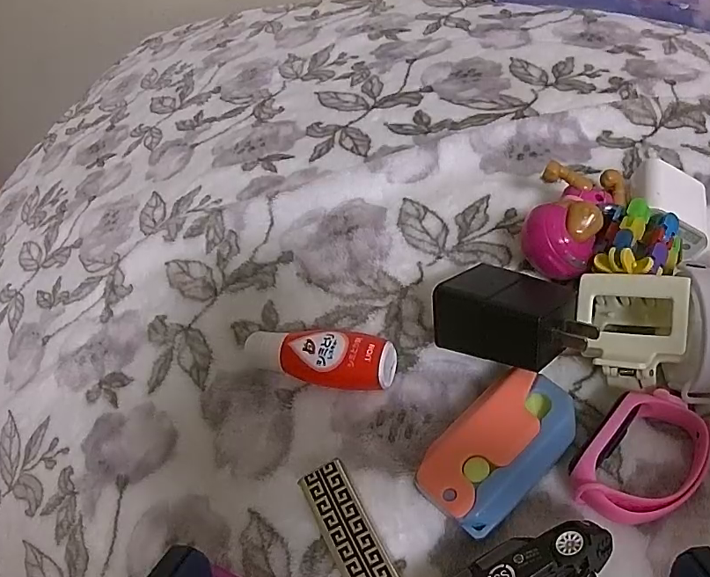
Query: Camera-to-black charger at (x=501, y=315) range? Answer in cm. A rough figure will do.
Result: 21 centimeters
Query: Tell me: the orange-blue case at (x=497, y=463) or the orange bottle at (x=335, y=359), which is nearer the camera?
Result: the orange-blue case
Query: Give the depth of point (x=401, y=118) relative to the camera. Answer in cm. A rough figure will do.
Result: 38 centimeters
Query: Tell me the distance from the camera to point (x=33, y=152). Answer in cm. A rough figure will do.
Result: 56 centimeters
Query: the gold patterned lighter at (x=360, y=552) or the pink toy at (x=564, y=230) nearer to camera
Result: the gold patterned lighter
